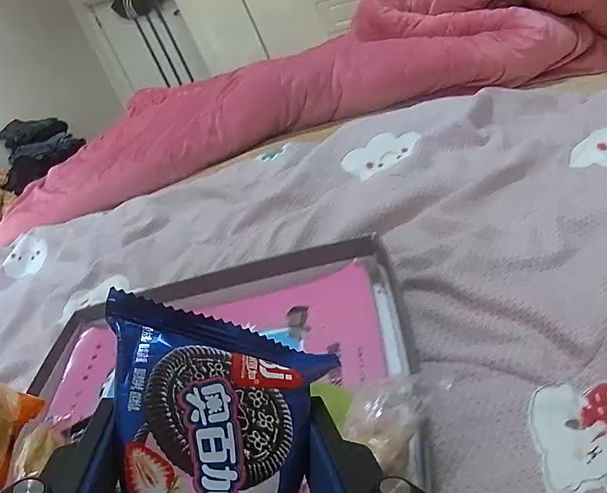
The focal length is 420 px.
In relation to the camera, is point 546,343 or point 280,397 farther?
point 546,343

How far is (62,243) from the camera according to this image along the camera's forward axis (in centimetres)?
57.7

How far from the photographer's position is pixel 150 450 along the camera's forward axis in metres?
0.089

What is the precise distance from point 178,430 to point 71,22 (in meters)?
3.714

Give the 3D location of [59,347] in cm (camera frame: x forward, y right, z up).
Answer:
(34.2, -22.8, -9.3)

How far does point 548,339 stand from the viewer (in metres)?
0.233

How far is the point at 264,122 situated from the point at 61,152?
1753 millimetres

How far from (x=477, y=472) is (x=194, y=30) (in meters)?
2.773

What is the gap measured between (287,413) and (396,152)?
0.426 m

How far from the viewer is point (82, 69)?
279.0 centimetres

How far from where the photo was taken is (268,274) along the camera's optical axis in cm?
35.6

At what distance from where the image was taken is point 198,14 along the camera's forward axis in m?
2.329

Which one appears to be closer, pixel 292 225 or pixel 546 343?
pixel 546 343

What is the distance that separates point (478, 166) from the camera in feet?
1.309

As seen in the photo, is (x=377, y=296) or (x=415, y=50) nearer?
(x=377, y=296)

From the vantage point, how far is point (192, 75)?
3.168m

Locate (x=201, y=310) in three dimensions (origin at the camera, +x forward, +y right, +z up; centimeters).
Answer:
(36.6, -9.0, -5.7)

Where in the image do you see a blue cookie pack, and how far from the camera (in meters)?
[218,430], 0.095 meters
